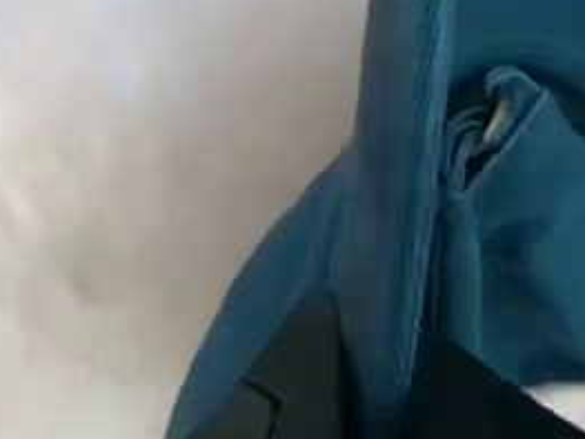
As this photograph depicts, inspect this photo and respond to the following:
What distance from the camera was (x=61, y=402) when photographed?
23.0 cm

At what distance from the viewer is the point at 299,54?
8.97 inches

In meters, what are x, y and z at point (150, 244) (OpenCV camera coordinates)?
(-0.045, 0.008, 0.228)

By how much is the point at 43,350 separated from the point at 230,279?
0.06 metres

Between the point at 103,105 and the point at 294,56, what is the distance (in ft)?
0.20

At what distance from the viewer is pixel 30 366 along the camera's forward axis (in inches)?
8.92

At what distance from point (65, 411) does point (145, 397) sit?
26mm

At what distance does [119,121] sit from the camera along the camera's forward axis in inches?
8.70

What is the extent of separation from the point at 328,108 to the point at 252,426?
0.575 ft

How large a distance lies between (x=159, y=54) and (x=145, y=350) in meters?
0.09

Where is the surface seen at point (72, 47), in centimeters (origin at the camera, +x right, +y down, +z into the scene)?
(-6.7, -5.2, 21.5)

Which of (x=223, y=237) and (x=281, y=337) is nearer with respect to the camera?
(x=281, y=337)

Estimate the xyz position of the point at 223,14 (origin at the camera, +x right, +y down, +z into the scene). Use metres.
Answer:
(-0.022, -0.064, 0.222)

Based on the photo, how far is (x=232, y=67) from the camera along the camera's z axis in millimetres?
225

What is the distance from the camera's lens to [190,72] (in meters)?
0.22

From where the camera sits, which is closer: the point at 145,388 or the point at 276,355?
the point at 276,355

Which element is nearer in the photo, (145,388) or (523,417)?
(523,417)

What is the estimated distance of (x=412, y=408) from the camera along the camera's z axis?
7.3 cm

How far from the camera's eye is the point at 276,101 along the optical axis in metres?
0.23

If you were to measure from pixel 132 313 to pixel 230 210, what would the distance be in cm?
4.5

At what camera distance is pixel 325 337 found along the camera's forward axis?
0.287 ft
